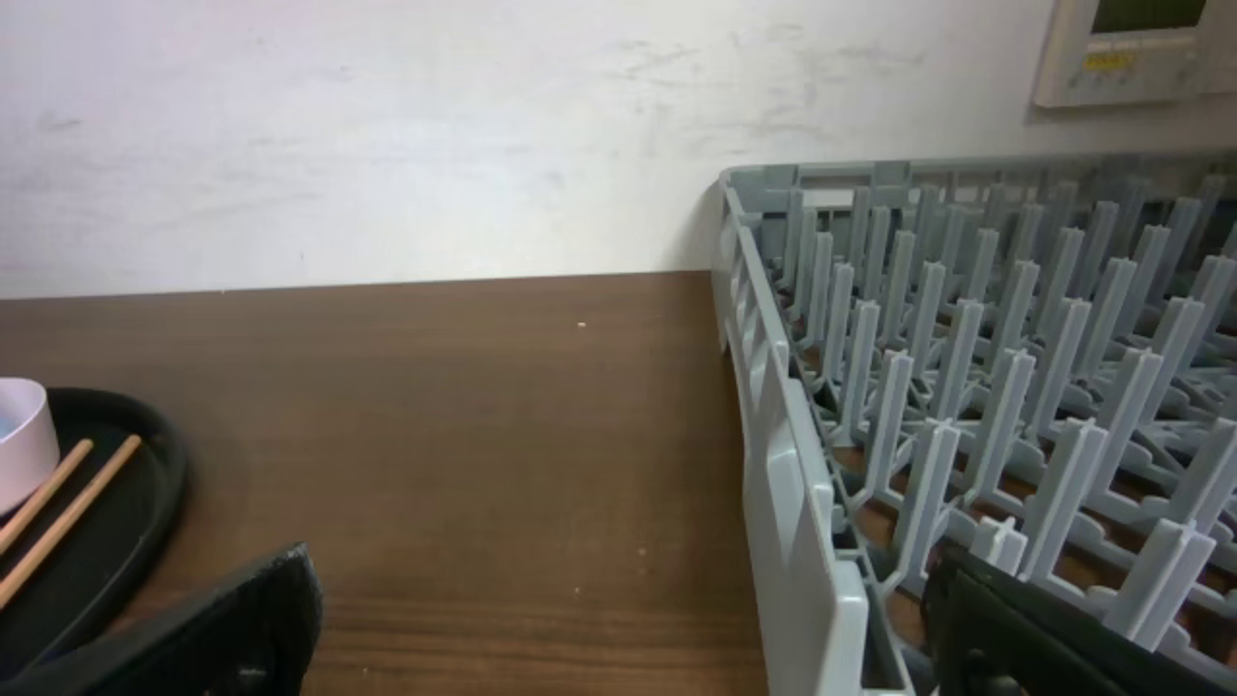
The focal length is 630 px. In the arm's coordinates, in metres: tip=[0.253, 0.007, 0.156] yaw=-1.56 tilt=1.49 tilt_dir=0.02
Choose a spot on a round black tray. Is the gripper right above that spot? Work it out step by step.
Round black tray: pixel (84, 582)
Going straight down, the gripper lands: below the picture
Gap right in the picture ≈ -0.277 m
Gap up in the picture ≈ 0.144 m
Picture right, in the arm's axes = (cos(yaw), sin(yaw)) = (cos(-1.56), sin(-1.56)) = (0.011, -1.000)
Picture up, in the arm's axes = (-sin(yaw), cos(yaw)) = (1.000, 0.011)
Move = gap right · picture right + gap up · picture up = -0.277 · (0.011, -1.000) + 0.144 · (1.000, 0.011) = (0.141, 0.279) m
Target = tip + move = (0.253, 0.007) + (0.141, 0.279) = (0.394, 0.286) m
Distance to move = √(0.141² + 0.279²) = 0.313 m
Lined up (within 0.02 m)? 0.313 ≥ 0.02, so no
